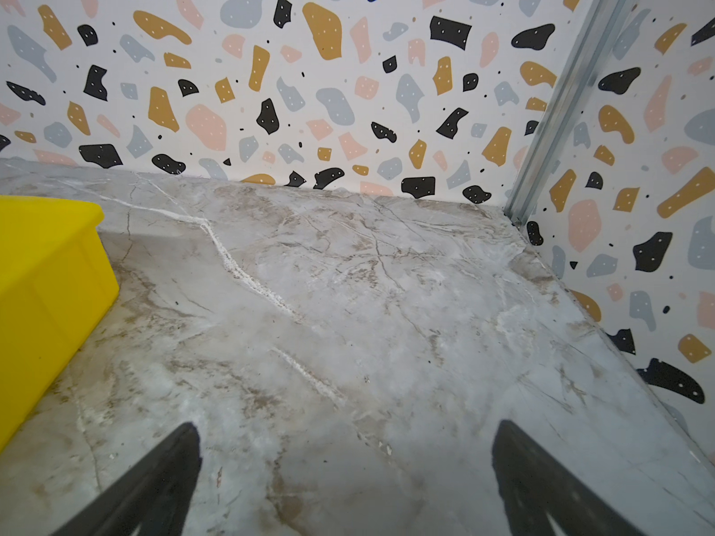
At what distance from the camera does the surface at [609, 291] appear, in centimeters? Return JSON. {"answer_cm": 36.1}
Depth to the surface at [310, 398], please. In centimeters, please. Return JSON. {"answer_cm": 20.7}
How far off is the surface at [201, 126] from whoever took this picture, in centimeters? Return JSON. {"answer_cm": 42.5}
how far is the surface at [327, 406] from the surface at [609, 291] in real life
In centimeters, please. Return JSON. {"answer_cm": 35.5}
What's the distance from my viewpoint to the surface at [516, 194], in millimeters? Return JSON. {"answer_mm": 488}
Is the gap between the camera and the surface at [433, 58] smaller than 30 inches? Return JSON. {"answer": true}
